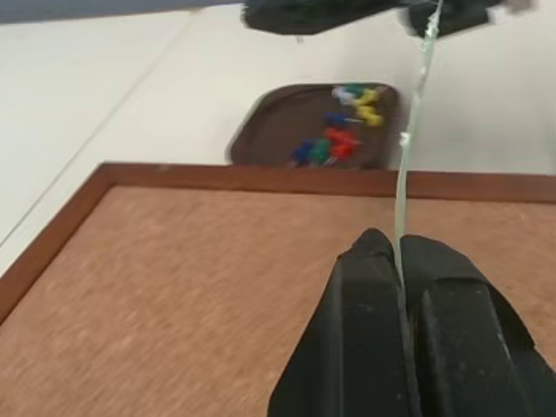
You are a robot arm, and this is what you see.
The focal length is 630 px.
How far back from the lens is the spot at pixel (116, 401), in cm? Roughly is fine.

It's about 23 cm away.

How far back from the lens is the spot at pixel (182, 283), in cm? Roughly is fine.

It's about 27 cm away.

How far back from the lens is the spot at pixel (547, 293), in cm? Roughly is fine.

It's about 22 cm away.

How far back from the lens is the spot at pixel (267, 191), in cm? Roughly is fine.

It's about 31 cm away.

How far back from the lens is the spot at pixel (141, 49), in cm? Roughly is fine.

It's about 51 cm away.

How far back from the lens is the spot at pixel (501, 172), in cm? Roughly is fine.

It's about 28 cm away.

